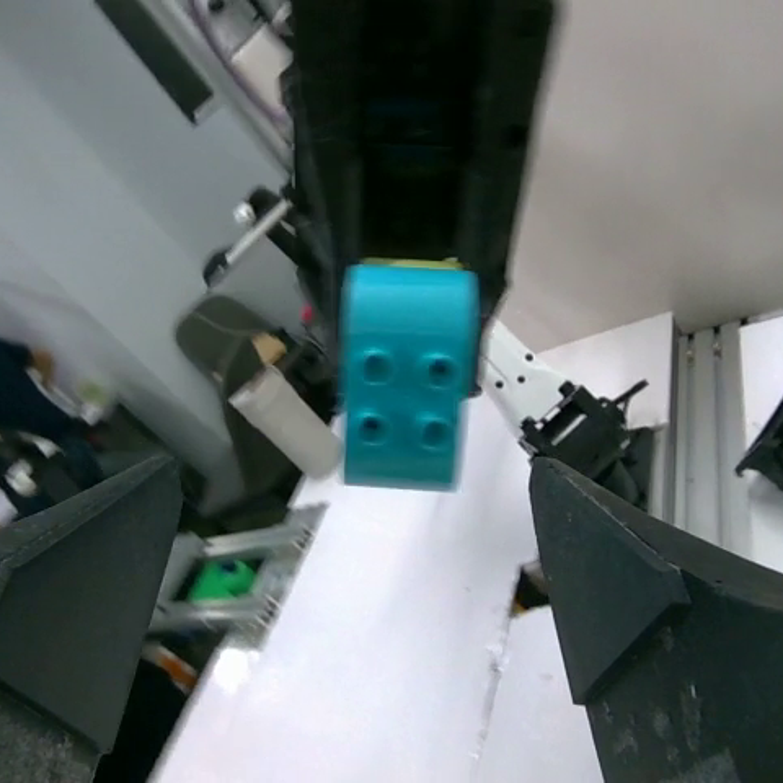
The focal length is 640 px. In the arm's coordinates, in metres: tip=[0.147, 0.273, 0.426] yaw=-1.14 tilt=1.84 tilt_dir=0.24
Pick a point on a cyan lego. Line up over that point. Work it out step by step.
Cyan lego: pixel (408, 318)
Going straight down, the gripper lands: below the picture
Error right in the picture ≈ 0.026 m
Error up in the picture ≈ 0.027 m
Picture right, in the arm's axes = (cos(yaw), sin(yaw)) = (cos(-1.14), sin(-1.14)) = (0.418, -0.909)
Picture up, in the arm's axes = (-sin(yaw), cos(yaw)) = (0.909, 0.418)
Move = error right × picture right + error up × picture up = 0.026 × (0.418, -0.909) + 0.027 × (0.909, 0.418) = (0.035, -0.012) m
New position = tip + move = (0.147, 0.273) + (0.035, -0.012) = (0.182, 0.261) m
Length of the move = √(0.035² + (-0.012)²) = 0.037 m
Already lined up (within 0.02 m)? 0.037 ≥ 0.02, so no
